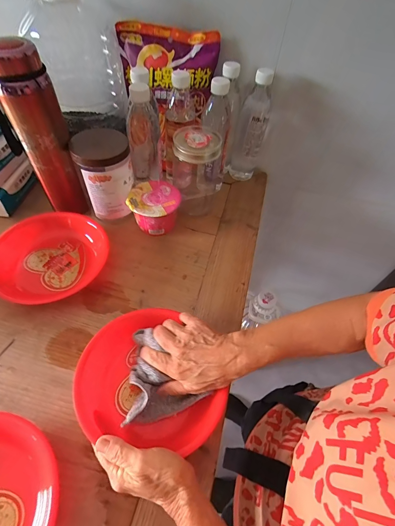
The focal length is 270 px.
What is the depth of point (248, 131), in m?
0.57
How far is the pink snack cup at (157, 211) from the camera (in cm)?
53.5
